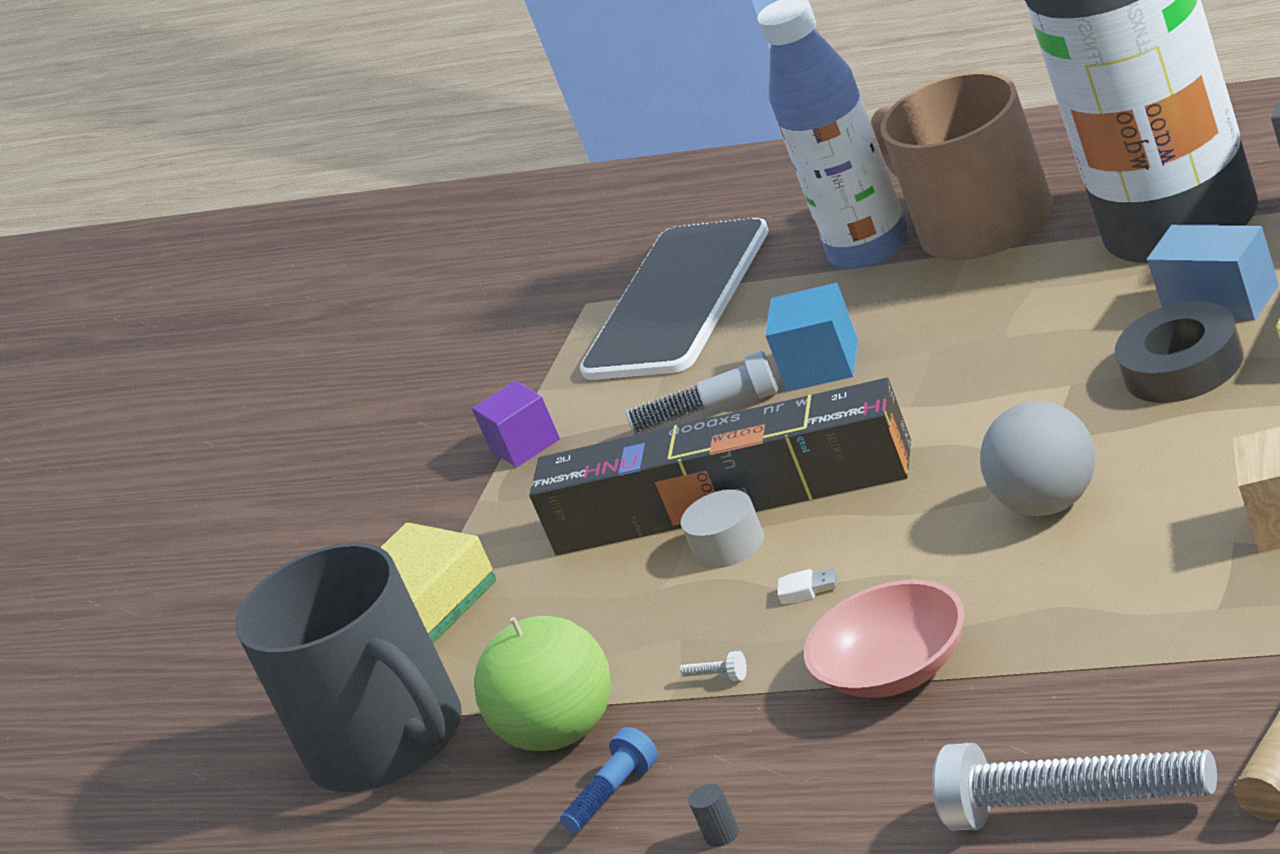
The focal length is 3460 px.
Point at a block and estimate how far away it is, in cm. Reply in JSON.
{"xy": [811, 337], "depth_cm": 187.7}
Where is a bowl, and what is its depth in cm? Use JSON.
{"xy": [885, 638], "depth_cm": 167.2}
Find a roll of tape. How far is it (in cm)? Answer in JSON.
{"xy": [1184, 368], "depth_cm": 174.9}
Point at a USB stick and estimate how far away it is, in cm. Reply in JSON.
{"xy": [805, 585], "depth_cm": 172.6}
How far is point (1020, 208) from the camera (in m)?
1.937
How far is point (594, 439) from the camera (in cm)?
192.8
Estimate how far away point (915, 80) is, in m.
3.578
